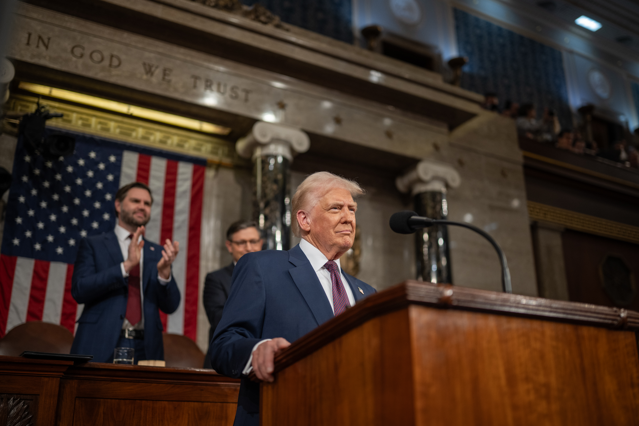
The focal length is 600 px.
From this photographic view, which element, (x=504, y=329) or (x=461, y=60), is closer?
(x=504, y=329)

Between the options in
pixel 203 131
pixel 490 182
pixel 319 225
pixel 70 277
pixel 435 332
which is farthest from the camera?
pixel 490 182

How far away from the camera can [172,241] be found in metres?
5.74

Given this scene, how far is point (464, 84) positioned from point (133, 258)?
22.7 ft

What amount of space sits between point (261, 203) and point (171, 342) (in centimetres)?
173

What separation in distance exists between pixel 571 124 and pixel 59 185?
334 inches

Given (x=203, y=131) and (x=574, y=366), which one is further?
(x=203, y=131)

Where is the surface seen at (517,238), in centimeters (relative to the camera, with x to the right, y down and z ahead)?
(251, 33, 756)

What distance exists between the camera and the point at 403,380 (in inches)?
45.0

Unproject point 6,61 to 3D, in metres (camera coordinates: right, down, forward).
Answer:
(-2.58, -1.25, 4.98)

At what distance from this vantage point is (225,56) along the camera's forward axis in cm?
606

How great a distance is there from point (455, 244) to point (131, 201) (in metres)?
4.31

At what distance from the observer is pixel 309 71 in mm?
6379

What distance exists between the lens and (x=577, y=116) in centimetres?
1053

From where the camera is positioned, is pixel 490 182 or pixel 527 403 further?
pixel 490 182

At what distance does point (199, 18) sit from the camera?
577cm

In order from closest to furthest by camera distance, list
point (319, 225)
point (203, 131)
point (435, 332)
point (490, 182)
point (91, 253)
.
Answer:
point (435, 332)
point (319, 225)
point (91, 253)
point (203, 131)
point (490, 182)

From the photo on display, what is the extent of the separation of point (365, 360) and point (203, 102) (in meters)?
4.88

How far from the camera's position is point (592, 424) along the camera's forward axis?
51.9 inches

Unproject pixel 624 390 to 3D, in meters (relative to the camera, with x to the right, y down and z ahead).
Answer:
(0.74, 0.43, 1.44)

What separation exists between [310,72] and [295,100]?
351 mm

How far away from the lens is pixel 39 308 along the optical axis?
5077mm

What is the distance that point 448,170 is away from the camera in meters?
7.10
